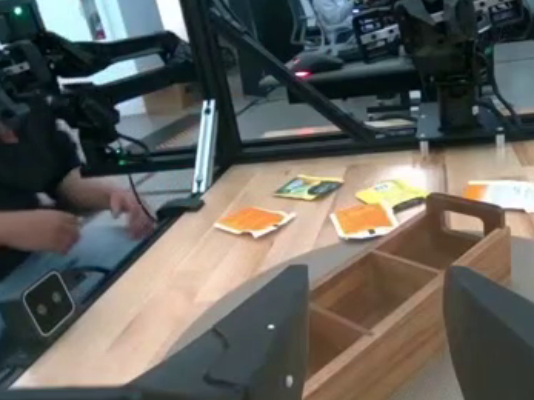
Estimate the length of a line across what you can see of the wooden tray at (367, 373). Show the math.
Physical size ≈ 8.7 cm
Opposite edges: (334, 273), (420, 367)
Size in pixels = sqrt((420 - 334)^2 + (367 - 273)^2) = 127 px
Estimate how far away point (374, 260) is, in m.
0.372
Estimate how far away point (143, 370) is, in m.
0.367
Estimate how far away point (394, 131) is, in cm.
78.3
